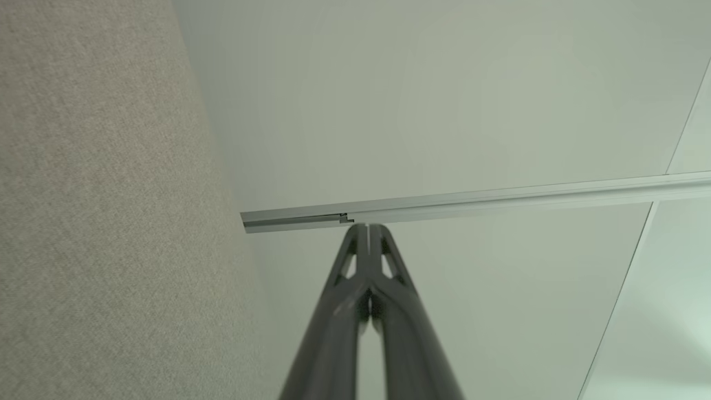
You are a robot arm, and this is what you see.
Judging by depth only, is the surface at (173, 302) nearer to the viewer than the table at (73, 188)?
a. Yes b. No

b. No

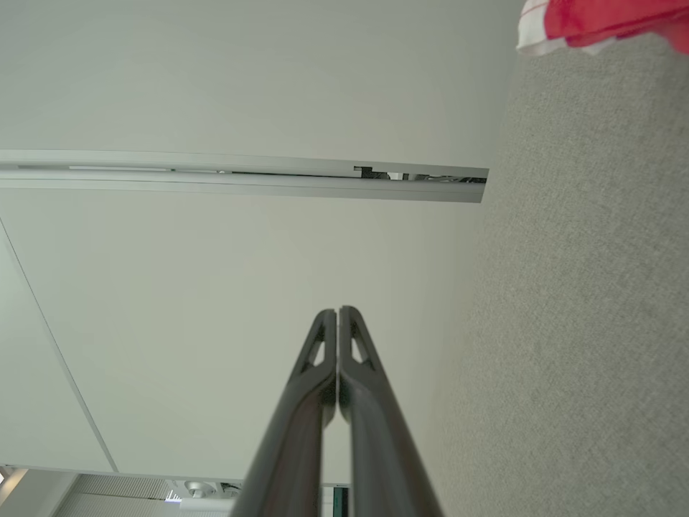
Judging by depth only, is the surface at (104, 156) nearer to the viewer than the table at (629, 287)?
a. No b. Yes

a. No

